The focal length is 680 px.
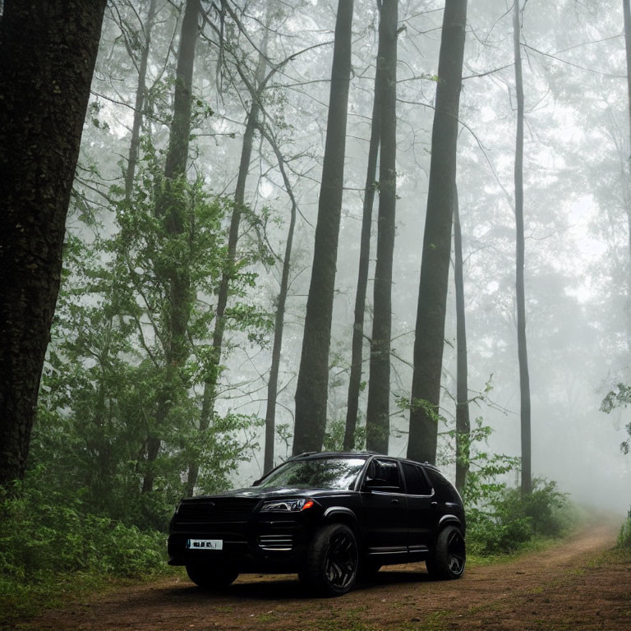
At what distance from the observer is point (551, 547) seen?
1714cm

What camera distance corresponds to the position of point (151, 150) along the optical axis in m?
12.5

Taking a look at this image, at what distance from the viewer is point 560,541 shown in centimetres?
1980

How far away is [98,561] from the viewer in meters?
8.66

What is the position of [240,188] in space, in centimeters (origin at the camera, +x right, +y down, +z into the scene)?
(-243, -410, 2191)

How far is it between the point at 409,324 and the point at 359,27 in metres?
30.8

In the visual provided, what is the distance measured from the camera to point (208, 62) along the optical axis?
89.0 feet

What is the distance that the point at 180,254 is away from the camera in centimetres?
1195

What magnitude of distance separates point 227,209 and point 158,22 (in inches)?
682

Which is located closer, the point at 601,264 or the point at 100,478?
the point at 100,478

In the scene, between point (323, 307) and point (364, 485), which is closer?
point (364, 485)

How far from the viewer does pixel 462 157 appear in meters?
59.7

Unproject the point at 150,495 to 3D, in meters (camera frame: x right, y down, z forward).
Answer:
(-2.77, 3.01, 11.40)

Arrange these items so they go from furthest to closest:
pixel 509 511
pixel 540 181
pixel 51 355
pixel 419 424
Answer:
pixel 540 181
pixel 509 511
pixel 419 424
pixel 51 355

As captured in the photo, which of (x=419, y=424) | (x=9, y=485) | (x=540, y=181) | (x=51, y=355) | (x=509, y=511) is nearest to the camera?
(x=9, y=485)

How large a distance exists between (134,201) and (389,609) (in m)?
8.56

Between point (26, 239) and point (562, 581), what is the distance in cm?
745

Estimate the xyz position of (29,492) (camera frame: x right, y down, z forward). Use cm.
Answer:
(-351, 218, 836)

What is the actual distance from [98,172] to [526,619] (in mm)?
10943

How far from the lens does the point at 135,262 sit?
11992 millimetres

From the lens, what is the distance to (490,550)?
14336mm

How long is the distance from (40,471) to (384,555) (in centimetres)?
451
